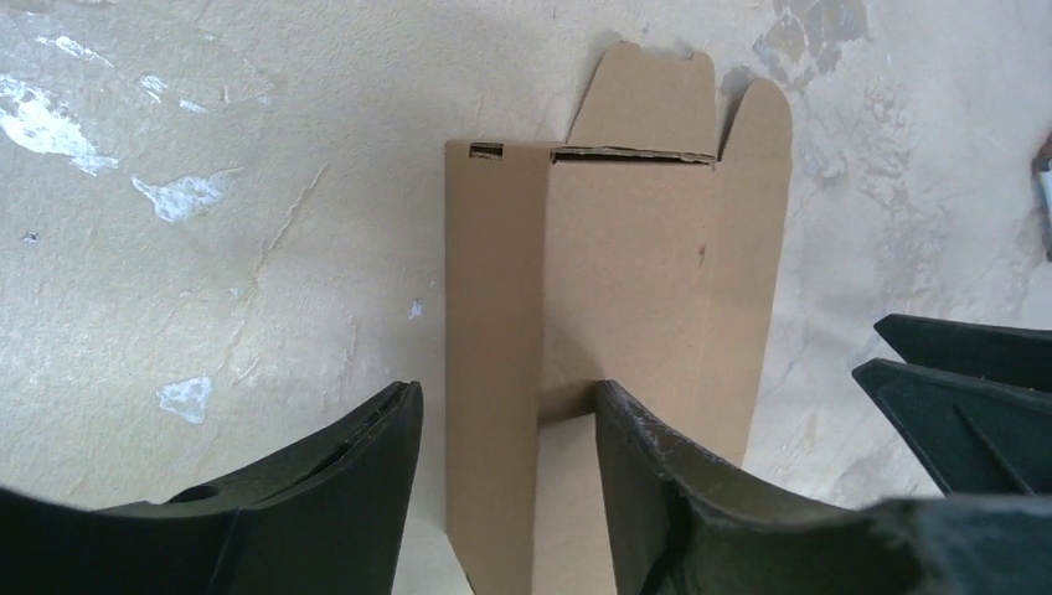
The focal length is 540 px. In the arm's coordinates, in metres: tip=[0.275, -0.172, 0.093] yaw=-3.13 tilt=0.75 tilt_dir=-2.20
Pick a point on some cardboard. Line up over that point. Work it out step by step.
Cardboard: pixel (615, 228)
Where the gripper would land: (416, 318)
Offset right in the picture ≈ 0.025 m
Offset up in the picture ≈ 0.045 m
Picture right, in the arm's axes = (cos(yaw), sin(yaw)) = (cos(-3.13), sin(-3.13)) = (-1.000, -0.012)
Picture up, in the arm's axes = (-sin(yaw), cos(yaw)) = (0.012, -1.000)
Move = offset right × picture right + offset up × picture up = 0.025 × (-1.000, -0.012) + 0.045 × (0.012, -1.000) = (-0.024, -0.045) m
Goal = tip + move = (0.275, -0.172) + (-0.024, -0.045) = (0.251, -0.217) m
Length of the move = √((-0.024)² + (-0.045)²) = 0.051 m
Lined up already (within 0.02 m)? 0.051 ≥ 0.02, so no
